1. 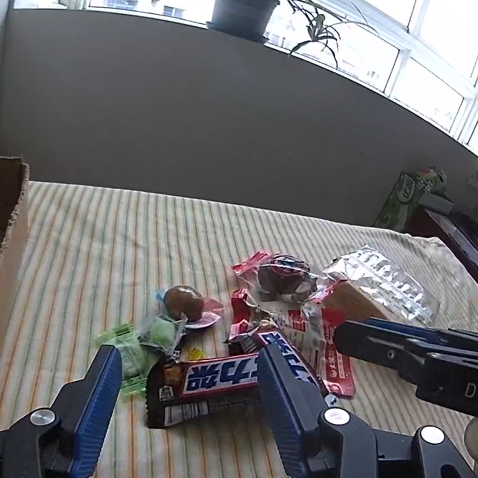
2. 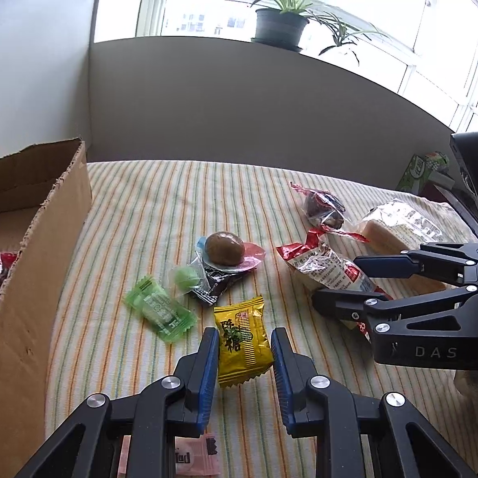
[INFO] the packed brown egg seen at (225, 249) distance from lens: 16.5cm
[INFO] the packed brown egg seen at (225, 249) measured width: 2.7cm
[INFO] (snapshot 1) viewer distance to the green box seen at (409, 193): 82.4cm
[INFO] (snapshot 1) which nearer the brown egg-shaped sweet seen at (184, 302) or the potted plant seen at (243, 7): the brown egg-shaped sweet
